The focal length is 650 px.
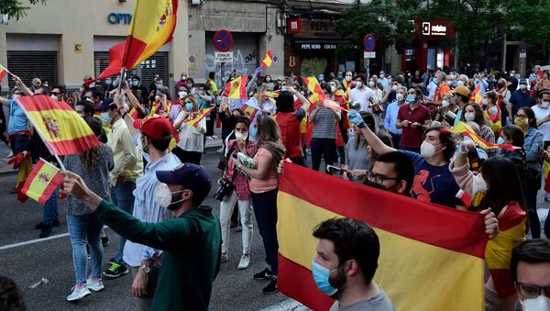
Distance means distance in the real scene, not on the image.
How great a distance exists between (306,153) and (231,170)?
24.6 ft

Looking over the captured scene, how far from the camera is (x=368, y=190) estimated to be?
4.48 m

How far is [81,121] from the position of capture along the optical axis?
3707 millimetres

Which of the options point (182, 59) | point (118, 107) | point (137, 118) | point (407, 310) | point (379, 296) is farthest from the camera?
point (182, 59)

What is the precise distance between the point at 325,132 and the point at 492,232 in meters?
6.71

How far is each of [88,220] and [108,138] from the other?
1.36m

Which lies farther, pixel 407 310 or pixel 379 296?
pixel 407 310

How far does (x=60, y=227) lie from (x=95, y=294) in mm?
2719

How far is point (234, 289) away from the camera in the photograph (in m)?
6.43

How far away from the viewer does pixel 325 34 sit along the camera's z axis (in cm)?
3156

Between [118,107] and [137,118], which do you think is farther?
[137,118]

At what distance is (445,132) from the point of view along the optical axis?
5527mm

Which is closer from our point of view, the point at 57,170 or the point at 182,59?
the point at 57,170

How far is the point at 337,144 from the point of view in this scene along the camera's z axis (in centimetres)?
1247

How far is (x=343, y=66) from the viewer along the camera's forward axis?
32.7m

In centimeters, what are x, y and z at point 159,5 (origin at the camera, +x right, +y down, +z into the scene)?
(-97, -126, 551)

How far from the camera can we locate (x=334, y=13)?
31609mm

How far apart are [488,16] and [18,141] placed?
26799mm

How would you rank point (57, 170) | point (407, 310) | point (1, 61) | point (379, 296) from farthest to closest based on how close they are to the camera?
point (1, 61) → point (407, 310) → point (57, 170) → point (379, 296)

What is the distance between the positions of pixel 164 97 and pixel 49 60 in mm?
10618

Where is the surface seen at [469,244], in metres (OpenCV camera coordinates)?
(1.17, 0.53, 3.92)

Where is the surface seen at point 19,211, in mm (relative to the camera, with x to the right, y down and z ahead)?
(-3782, 828, 9703)

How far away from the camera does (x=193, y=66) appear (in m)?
25.8
